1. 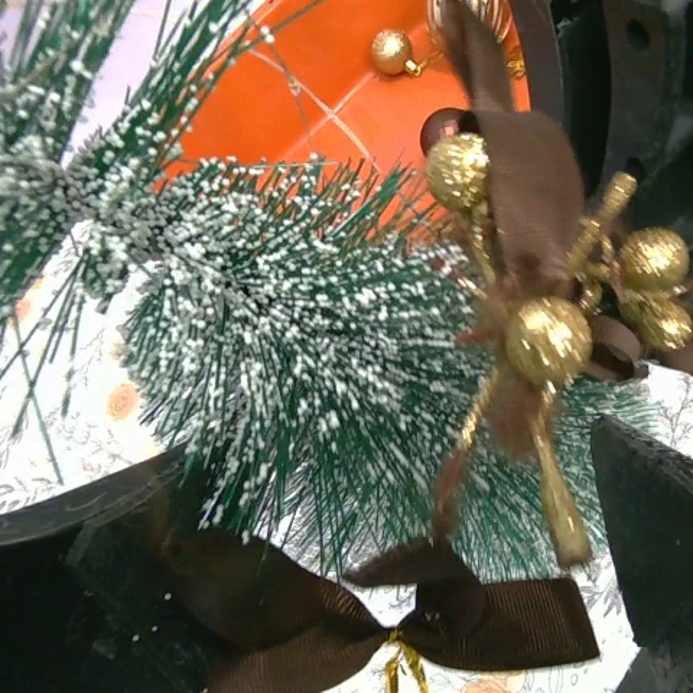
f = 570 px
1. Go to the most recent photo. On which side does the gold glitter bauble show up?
Right.
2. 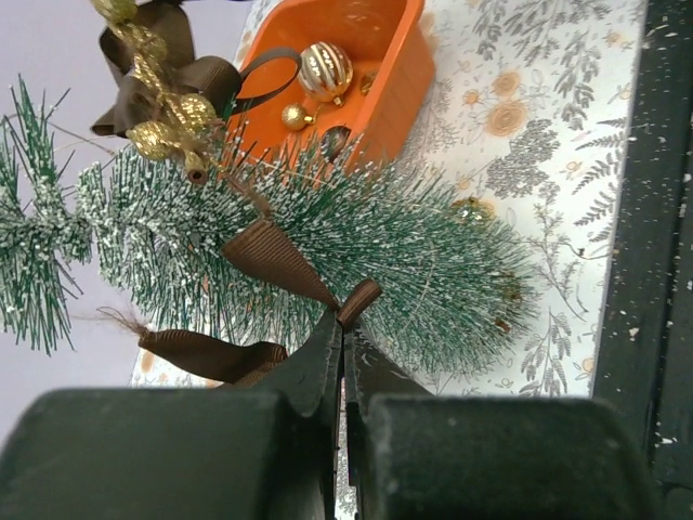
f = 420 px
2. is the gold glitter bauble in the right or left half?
Left.
